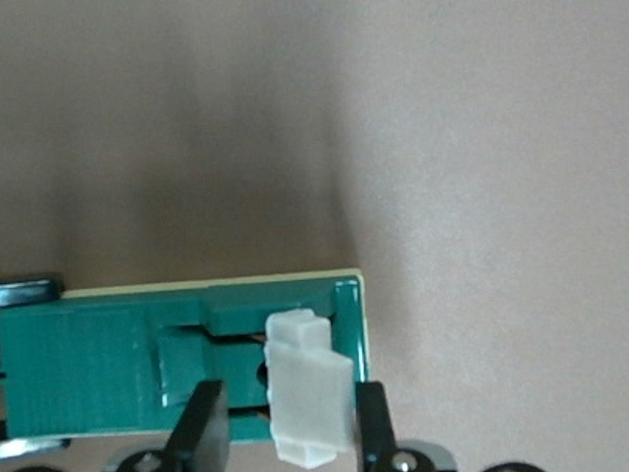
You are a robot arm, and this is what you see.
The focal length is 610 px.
Need depth of point (x=119, y=399) from the camera. (Unit: cm) Format: JSON Answer: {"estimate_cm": 19.8}
Say whether point (x=206, y=89) is located less than 17 cm from the camera that shot this. Format: JSON Answer: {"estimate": false}
How much distance separates the camera from point (x=373, y=252) (cm)? Format: JSON Answer: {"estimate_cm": 22.4}
Estimate the real-world distance between point (x=119, y=399) and point (x=175, y=130). (Unit: cm) Format: JSON Answer: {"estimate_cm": 9.5}
depth of point (x=175, y=130)
(Unit: cm) Format: JSON Answer: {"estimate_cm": 22.1}
How much distance separates the camera from point (x=417, y=114) (cm)? Format: JSON Answer: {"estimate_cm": 22.0}
What is the direct line distance between point (x=206, y=89) and point (x=417, y=114) (cm)? Format: JSON Answer: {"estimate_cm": 7.8}
Give the 3D distance separating point (x=27, y=257) and point (x=373, y=252). (Unit: cm) Format: JSON Answer: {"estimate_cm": 12.9}
